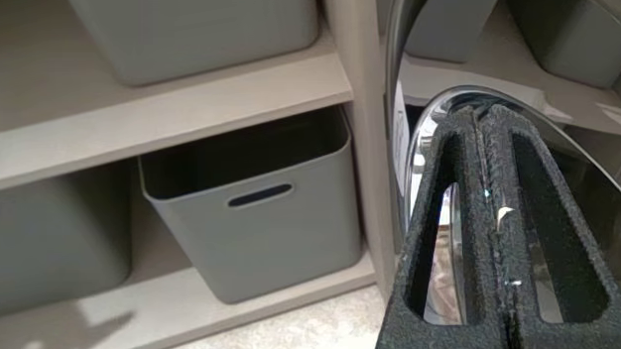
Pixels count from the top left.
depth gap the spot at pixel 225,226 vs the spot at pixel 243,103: 14 cm.
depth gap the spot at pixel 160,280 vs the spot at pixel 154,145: 36 cm.
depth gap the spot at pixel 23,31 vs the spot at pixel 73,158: 13 cm.
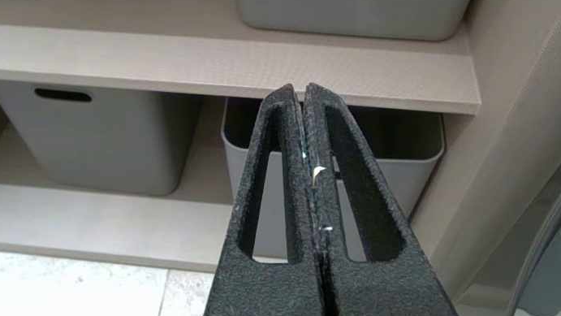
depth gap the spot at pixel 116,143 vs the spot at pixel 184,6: 20 cm.
